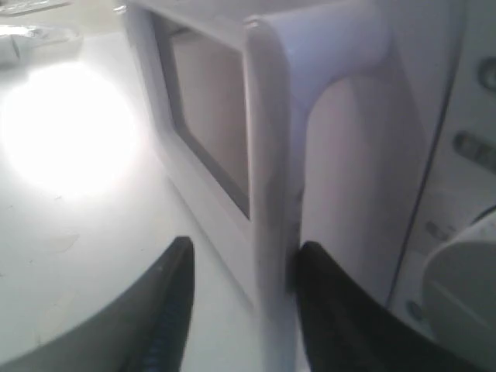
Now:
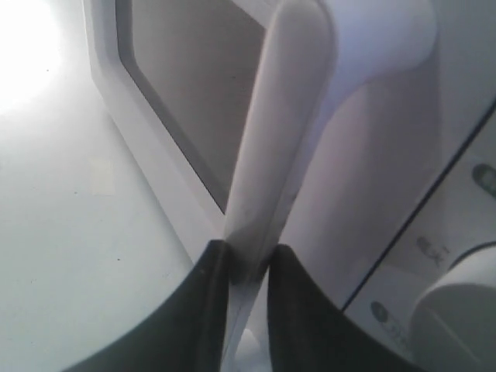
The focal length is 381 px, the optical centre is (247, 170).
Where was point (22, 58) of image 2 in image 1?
[75, 147]
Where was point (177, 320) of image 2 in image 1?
on the gripper
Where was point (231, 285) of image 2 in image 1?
moved
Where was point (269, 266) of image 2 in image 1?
on the gripper
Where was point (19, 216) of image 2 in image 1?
[78, 277]
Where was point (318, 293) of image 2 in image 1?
on the gripper
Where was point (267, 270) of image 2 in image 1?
on the gripper
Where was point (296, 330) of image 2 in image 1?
on the gripper
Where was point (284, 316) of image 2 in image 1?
on the gripper
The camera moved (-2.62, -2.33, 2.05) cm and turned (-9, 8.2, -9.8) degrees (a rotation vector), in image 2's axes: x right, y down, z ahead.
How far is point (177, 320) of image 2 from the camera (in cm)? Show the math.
Same point in image 1: it moves with the camera, so can't triangulate
Estimated depth ≈ 7.4 cm
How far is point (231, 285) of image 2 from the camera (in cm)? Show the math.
Same point in image 1: it moved, so can't triangulate
Estimated depth ≈ 11.6 cm
